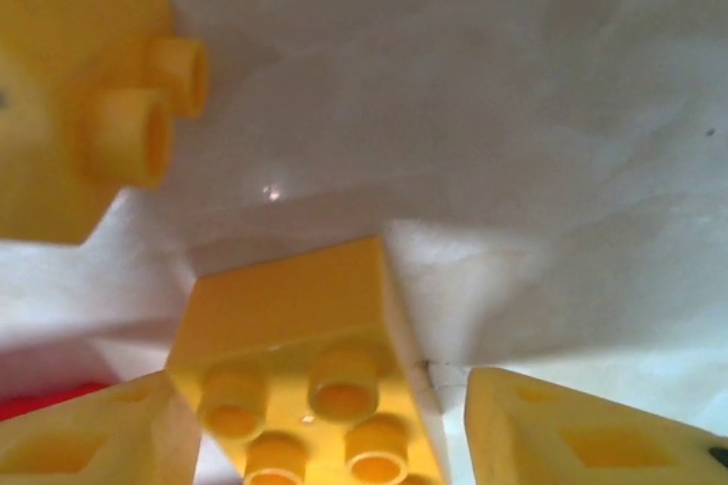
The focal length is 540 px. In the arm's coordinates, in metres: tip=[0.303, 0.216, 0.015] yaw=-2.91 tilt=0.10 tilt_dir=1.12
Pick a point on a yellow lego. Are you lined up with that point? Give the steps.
Yellow lego: pixel (319, 391)
Going straight down, the gripper lands at: (335, 393)
Error right in the picture ≈ -0.002 m
Error up in the picture ≈ 0.019 m
Picture right, in the arm's axes = (cos(yaw), sin(yaw)) = (cos(-2.91), sin(-2.91)) = (-0.973, -0.230)
Picture up, in the arm's axes = (-sin(yaw), cos(yaw)) = (0.230, -0.973)
Move = error right × picture right + error up × picture up = -0.002 × (-0.973, -0.230) + 0.019 × (0.230, -0.973) = (0.006, -0.018) m
New position = tip + move = (0.303, 0.216) + (0.006, -0.018) = (0.309, 0.198) m
Distance to move = √(0.006² + (-0.018)²) = 0.019 m
Lined up (within 0.02 m)? 0.019 < 0.02, so yes
